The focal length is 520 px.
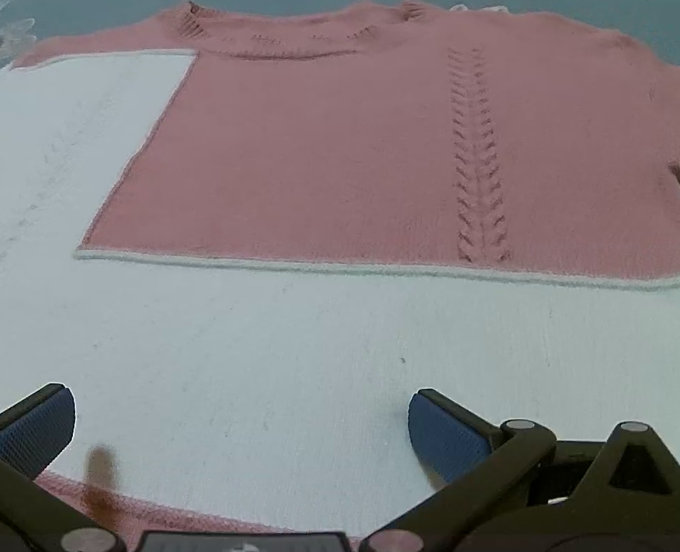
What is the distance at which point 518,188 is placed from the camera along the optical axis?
225mm

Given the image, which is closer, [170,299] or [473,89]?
[170,299]

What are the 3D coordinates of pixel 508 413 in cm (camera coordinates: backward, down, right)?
(-15.7, 4.3, 5.5)

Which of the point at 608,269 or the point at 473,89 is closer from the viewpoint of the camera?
the point at 608,269

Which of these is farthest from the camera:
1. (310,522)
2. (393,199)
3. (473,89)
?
(473,89)

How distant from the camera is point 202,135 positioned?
26.9 centimetres

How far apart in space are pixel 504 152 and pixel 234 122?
0.477 feet

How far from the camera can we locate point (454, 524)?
2.54 inches

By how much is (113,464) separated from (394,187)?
162 mm

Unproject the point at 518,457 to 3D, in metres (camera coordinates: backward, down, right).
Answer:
(-0.083, 0.031, 0.032)

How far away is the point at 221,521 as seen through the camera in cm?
13.6

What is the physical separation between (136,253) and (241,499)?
0.12m

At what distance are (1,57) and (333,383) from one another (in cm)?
50.4

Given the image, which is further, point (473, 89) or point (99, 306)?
point (473, 89)

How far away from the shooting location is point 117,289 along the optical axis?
0.20 m

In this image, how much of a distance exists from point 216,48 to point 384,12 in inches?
5.18

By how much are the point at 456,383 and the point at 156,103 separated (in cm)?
24.5

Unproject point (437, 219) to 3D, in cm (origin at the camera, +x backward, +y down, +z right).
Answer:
(-21.6, -2.3, 4.1)

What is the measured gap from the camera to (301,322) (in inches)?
7.28

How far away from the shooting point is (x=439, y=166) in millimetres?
240

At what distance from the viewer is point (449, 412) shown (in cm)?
11.6

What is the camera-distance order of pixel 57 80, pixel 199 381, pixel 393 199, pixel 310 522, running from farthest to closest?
pixel 57 80
pixel 393 199
pixel 199 381
pixel 310 522

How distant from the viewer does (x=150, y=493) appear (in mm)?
142
